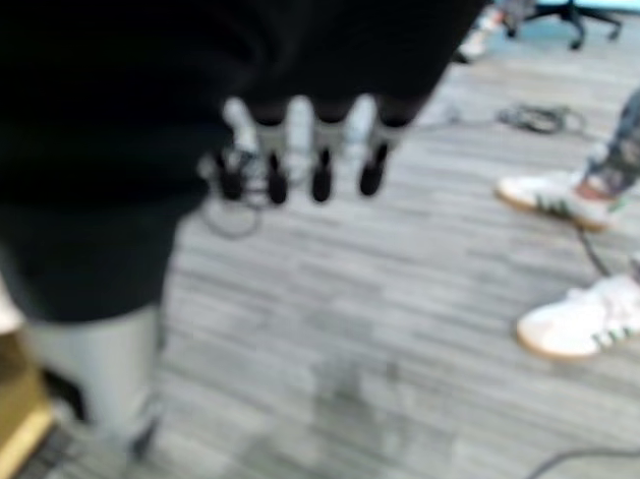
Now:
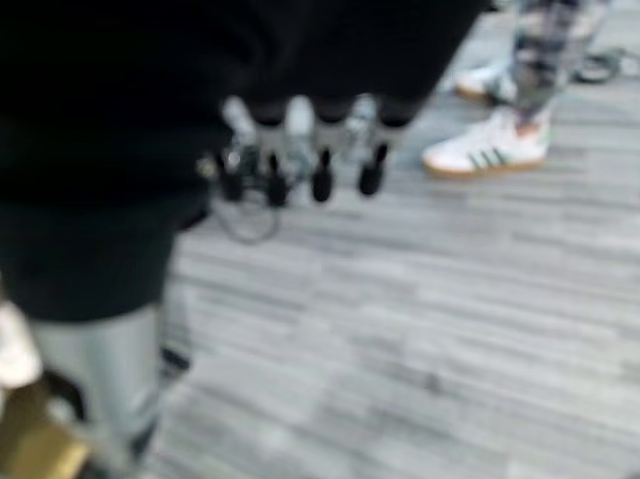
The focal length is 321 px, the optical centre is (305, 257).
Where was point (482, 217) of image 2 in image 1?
[442, 233]
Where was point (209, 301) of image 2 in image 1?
[186, 289]
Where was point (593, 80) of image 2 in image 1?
[541, 130]
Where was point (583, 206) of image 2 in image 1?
[526, 232]
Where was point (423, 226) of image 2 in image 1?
[392, 236]
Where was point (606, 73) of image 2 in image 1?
[553, 126]
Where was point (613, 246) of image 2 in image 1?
[548, 266]
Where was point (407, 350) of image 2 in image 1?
[371, 341]
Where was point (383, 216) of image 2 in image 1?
[356, 225]
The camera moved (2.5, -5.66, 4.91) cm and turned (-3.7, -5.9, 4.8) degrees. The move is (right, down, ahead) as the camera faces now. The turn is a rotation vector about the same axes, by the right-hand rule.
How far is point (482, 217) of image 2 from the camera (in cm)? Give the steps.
Match in image 1: (442, 233)
Lens distortion: small
Without the rotation = (442, 233) rotated by (3.7, 5.9, -4.8) degrees = (481, 197)
Shift in y = 197 - 217 = -20 px
Pixels from centre = 197 - 257 = -60 px
Depth = (focal length * move down - pixels from centre * move ahead) / shift = (321 * (-5.66) - (-60) * 4.91) / (-20) = (-1816.86 - (-294.6)) / (-20) = -1522.26 / (-20) = 76.1 cm
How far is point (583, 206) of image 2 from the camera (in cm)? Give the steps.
Match in image 1: (526, 232)
Lens distortion: small
Without the rotation = (526, 232) rotated by (3.7, 5.9, -4.8) degrees = (577, 186)
Shift in y = 186 - 206 = -20 px
Pixels from centre = 186 - 257 = -71 px
Depth = (focal length * move down - pixels from centre * move ahead) / shift = (321 * (-5.66) - (-71) * 4.91) / (-20) = (-1816.86 - (-348.61)) / (-20) = -1468.25 / (-20) = 73.4 cm
